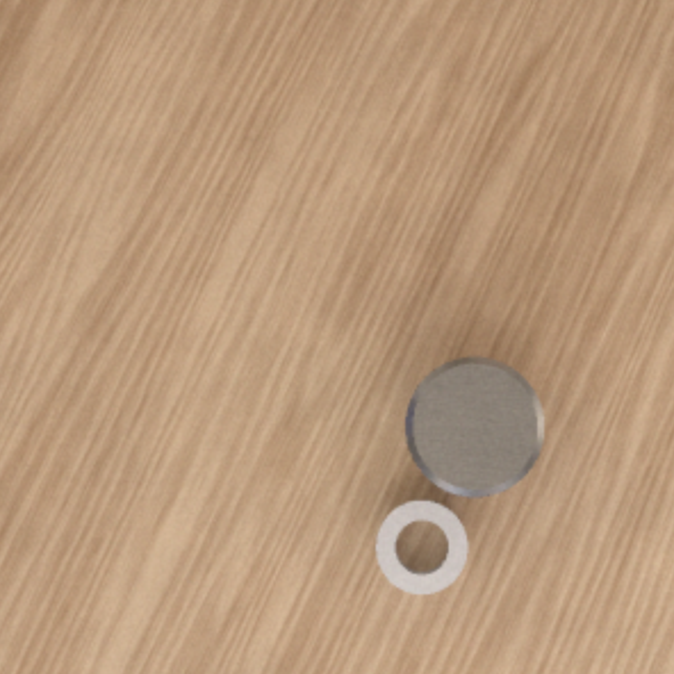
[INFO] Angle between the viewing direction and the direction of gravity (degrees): 7 degrees
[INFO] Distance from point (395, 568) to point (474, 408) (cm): 14 cm
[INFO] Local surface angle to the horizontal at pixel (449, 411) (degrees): 0 degrees
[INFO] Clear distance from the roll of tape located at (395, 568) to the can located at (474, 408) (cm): 1 cm
